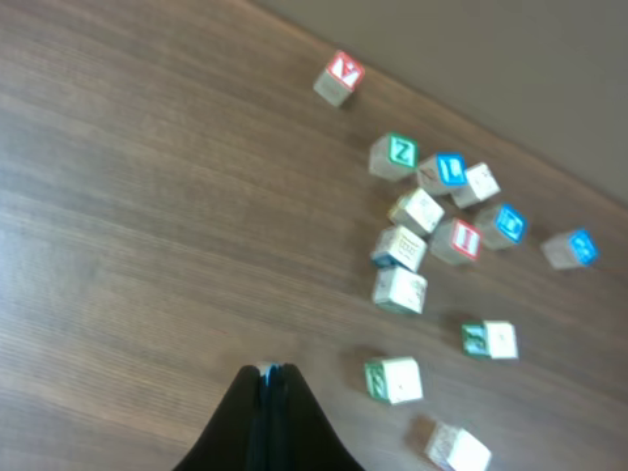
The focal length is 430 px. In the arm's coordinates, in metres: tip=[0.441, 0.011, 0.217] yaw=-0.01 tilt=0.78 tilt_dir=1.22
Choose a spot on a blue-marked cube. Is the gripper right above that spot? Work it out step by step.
Blue-marked cube: at (499, 223)
Going straight down, the gripper lands at: (169, 362)
Gap right in the picture ≈ 0.290 m
Gap up in the picture ≈ 0.125 m
Picture right, in the arm's axes = (cos(yaw), sin(yaw)) = (cos(-0.01), sin(-0.01)) = (1.000, -0.010)
Picture up, in the arm's axes = (-sin(yaw), cos(yaw)) = (0.010, 1.000)
Move = gap right × picture right + gap up × picture up = 0.290 × (1.000, -0.010) + 0.125 × (0.010, 1.000) = (0.291, 0.122) m
Goal = tip + move = (0.441, 0.011) + (0.291, 0.122) = (0.732, 0.133) m
Distance to move = √(0.291² + 0.122²) = 0.316 m
Lined up (within 0.02 m)? 0.316 ≥ 0.02, so no
